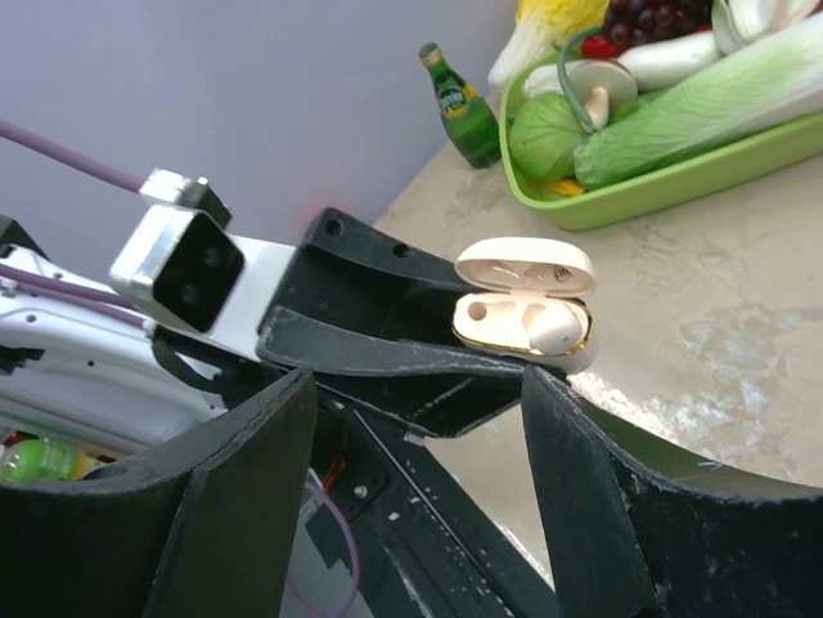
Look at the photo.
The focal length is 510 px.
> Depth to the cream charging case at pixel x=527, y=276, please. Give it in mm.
approximately 187 mm
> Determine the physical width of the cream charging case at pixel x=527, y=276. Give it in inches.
approximately 1.9 in
